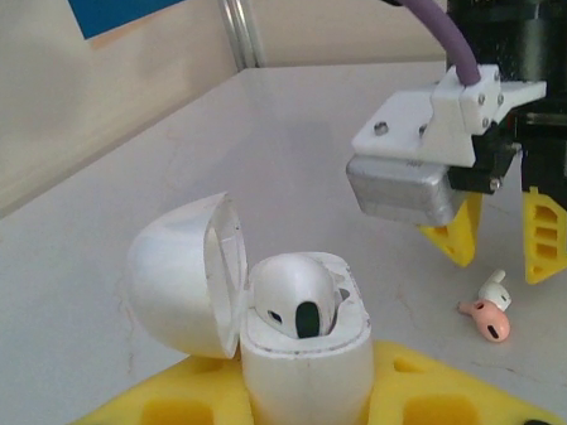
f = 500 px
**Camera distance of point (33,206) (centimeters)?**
53.9

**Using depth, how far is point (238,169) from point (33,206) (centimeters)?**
22.9

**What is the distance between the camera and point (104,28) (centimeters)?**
63.7

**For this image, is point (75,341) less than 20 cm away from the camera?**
Nope.

